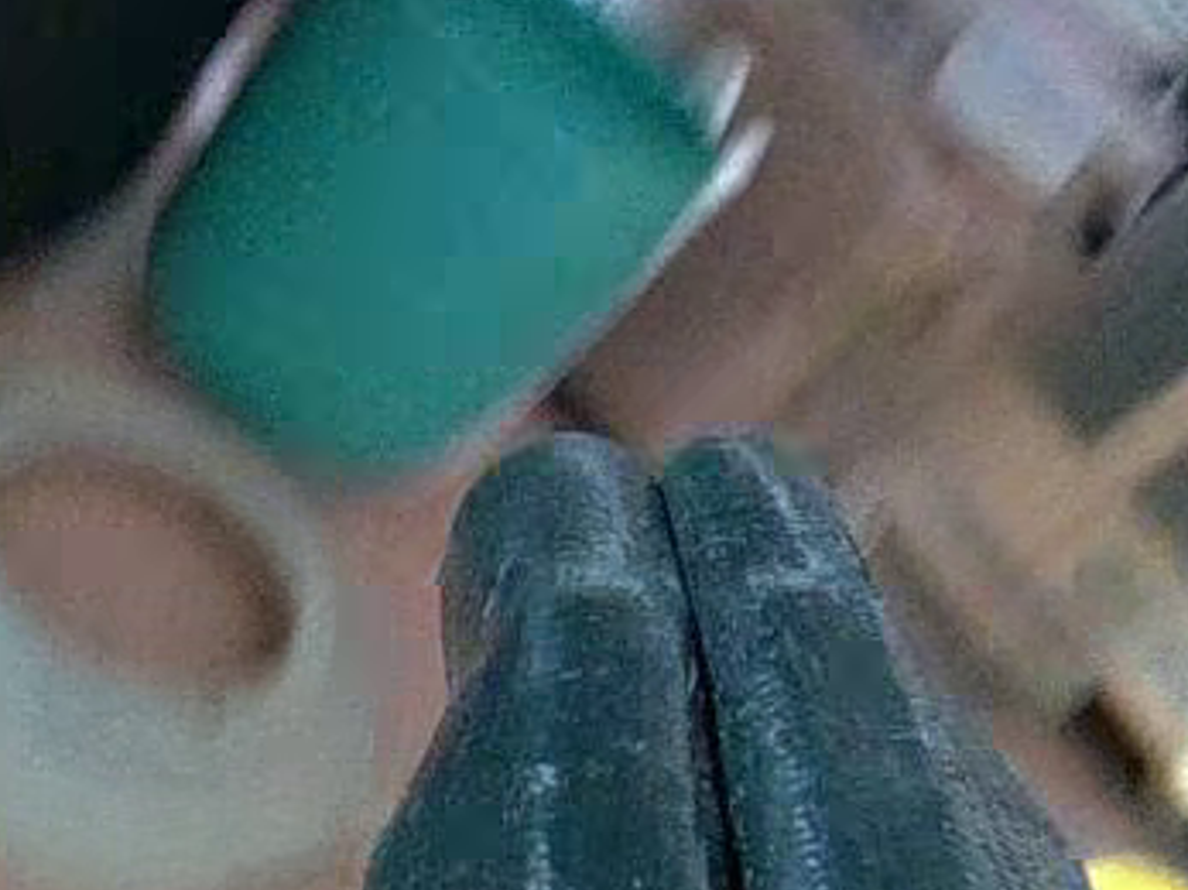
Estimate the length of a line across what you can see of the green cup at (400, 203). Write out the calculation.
Actual size ≈ 7.6 cm
Opposite edges: (244, 82), (588, 348)
Size in the image = √((588 − 244)² + (348 − 82)²) = 435 px
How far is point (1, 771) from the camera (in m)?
0.177
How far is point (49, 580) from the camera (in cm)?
20.3
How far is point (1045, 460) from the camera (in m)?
0.371
